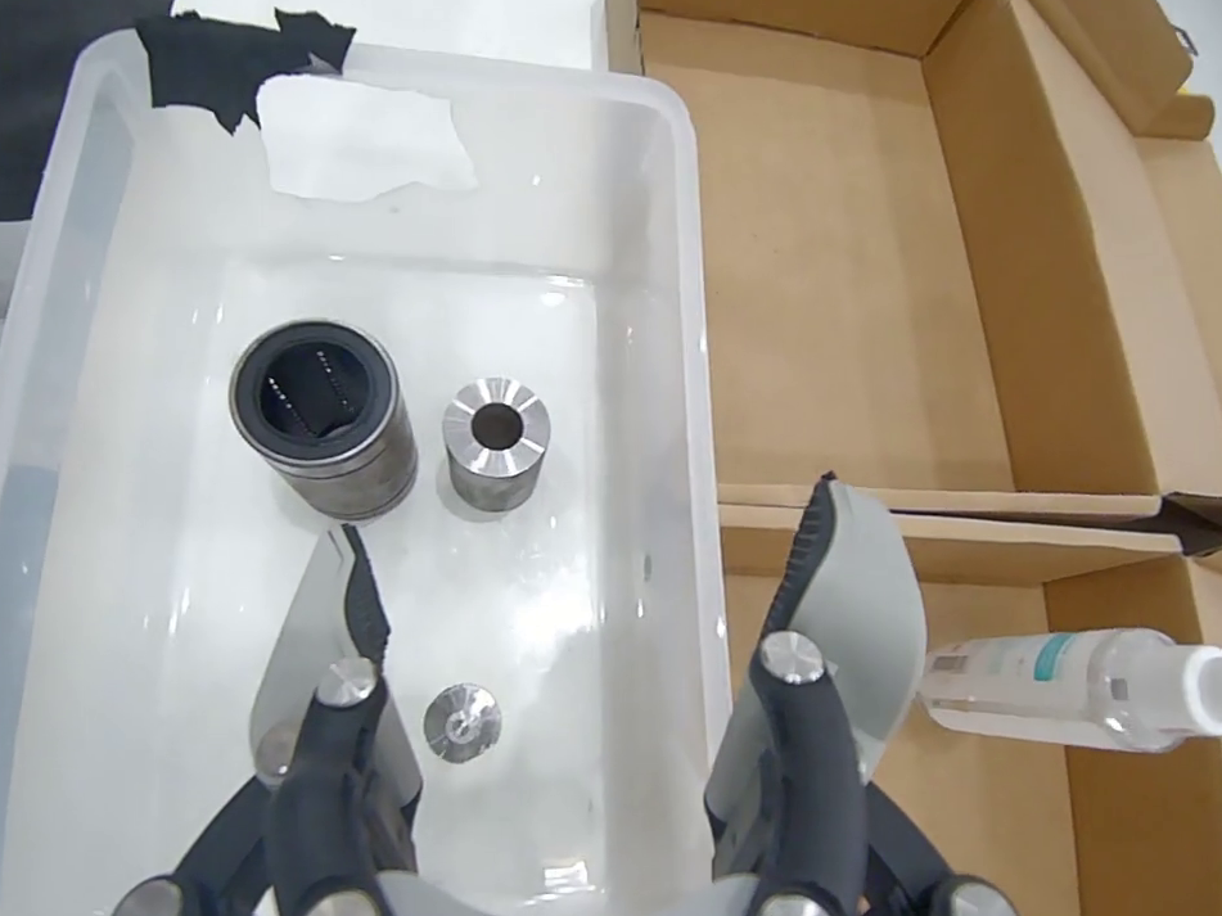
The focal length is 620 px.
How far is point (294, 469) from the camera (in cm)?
19.1
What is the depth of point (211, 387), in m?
0.257
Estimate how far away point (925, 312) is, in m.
0.325
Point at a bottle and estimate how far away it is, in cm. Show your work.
Pixel: (1106, 686)
Endpoints: (1124, 628), (1124, 749)
Span in the image = 749 − 628 = 121 px
Actual span ≈ 3.8 cm
Depth = focal length × actual span / span in the image = 620 × 3.8 / 121 = 19.5 cm
